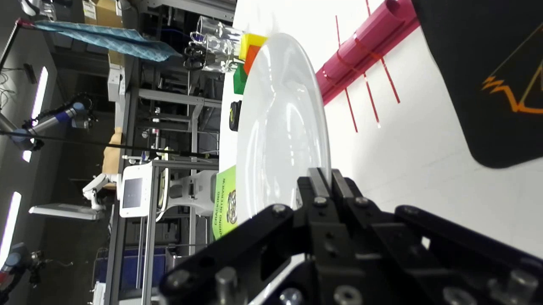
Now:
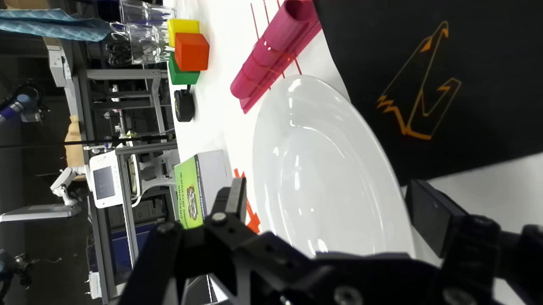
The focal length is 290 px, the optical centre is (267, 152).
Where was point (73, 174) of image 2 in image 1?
[105, 180]
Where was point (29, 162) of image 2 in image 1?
[65, 166]
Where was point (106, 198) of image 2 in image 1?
[131, 207]
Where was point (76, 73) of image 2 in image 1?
[130, 90]
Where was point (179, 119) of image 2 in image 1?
[232, 128]
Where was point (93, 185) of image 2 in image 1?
[122, 194]
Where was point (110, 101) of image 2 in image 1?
[152, 121]
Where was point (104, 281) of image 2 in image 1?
[109, 294]
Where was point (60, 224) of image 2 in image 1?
[79, 230]
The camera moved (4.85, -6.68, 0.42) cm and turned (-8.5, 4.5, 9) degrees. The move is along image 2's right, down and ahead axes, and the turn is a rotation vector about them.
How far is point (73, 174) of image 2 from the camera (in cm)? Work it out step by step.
In image 1: (105, 180)
Lens distortion: small
Without the rotation = (105, 180) rotated by (8.5, -4.5, -9) degrees = (79, 165)
Parallax in y = 165 − 174 = -9 px, too small to triangulate
Depth by eye ≈ 239.8 cm
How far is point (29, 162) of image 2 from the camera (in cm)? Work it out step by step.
In image 1: (65, 166)
Lens distortion: small
Without the rotation = (65, 166) rotated by (8.5, -4.5, -9) degrees = (32, 158)
Parallax in y = 158 − 162 = -4 px, too small to triangulate
Depth by eye ≈ 473.9 cm
